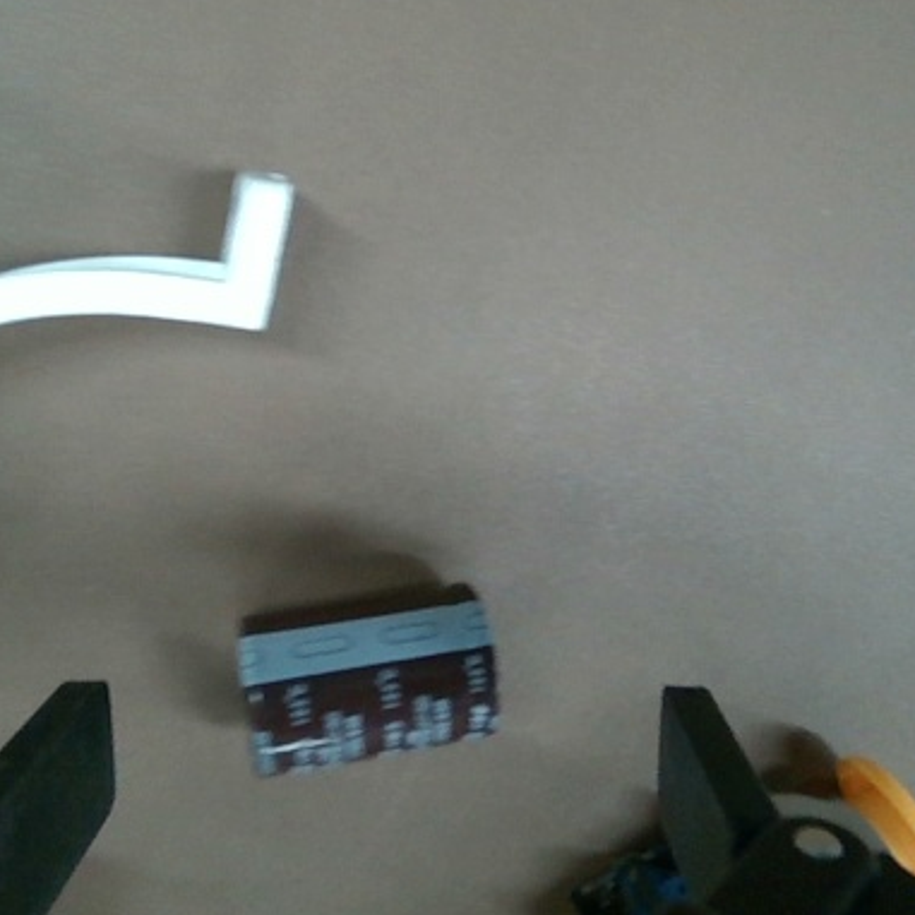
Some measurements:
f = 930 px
move to the capacitor in tool frame:
Left by 0.1 in, up by 0.3 in and forward by 0.3 in.
